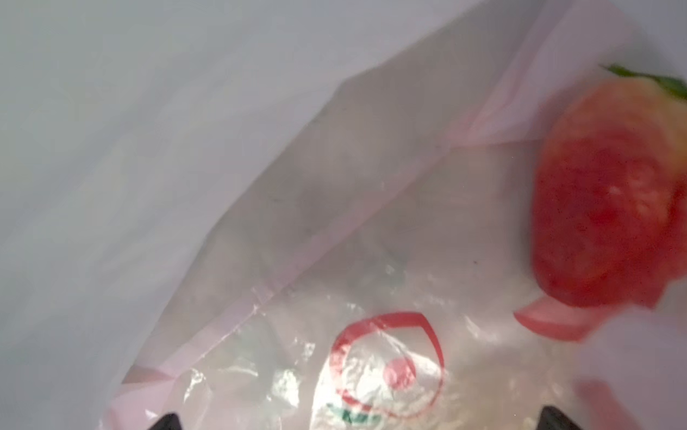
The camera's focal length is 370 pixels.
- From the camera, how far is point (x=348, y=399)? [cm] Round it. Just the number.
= 16
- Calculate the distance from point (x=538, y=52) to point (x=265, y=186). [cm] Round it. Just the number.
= 12
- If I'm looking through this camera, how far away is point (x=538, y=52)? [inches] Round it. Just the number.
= 6
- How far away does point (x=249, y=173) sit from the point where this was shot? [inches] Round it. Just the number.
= 7
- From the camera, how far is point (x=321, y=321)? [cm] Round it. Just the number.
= 16
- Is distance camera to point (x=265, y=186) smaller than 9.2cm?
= no
